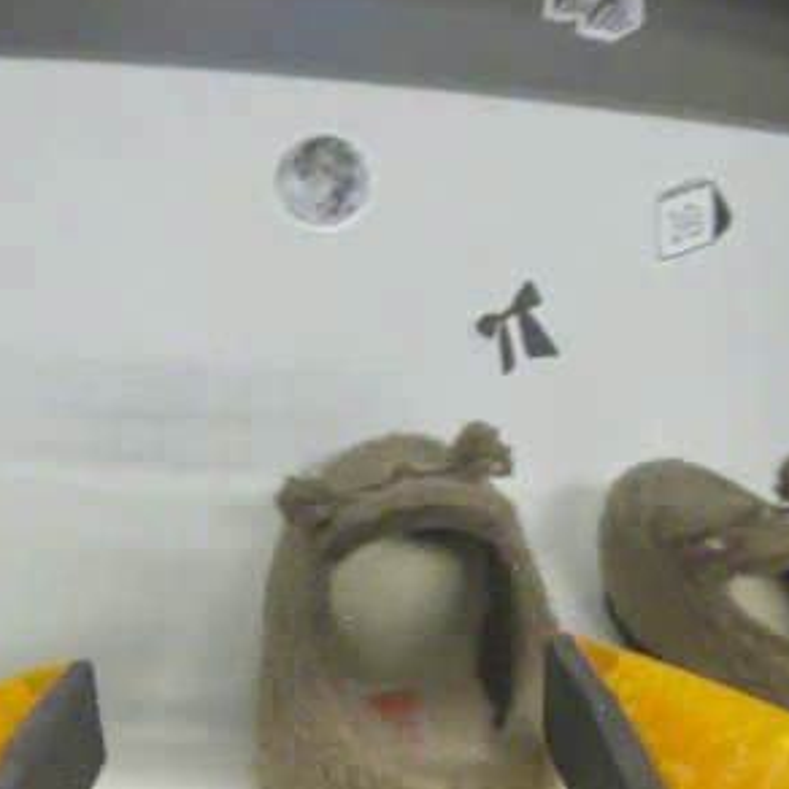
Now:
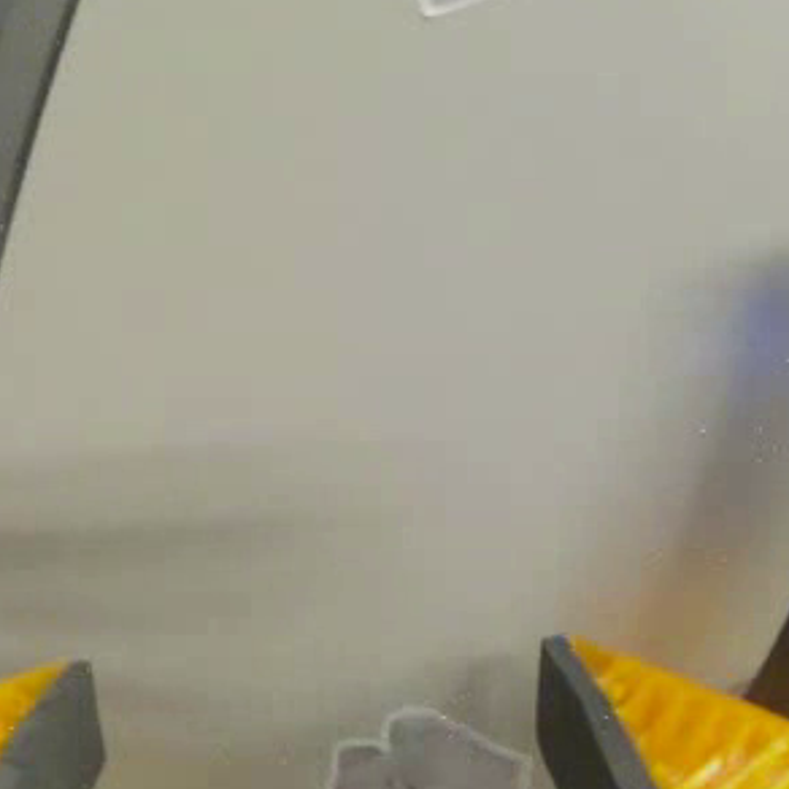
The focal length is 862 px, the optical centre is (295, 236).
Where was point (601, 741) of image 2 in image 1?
on the gripper
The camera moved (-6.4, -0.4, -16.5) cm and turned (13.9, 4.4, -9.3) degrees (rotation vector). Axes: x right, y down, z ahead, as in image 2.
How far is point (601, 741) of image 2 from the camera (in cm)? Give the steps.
Match in image 1: it moves with the camera, so can't triangulate
Depth by eye ≈ 10.4 cm
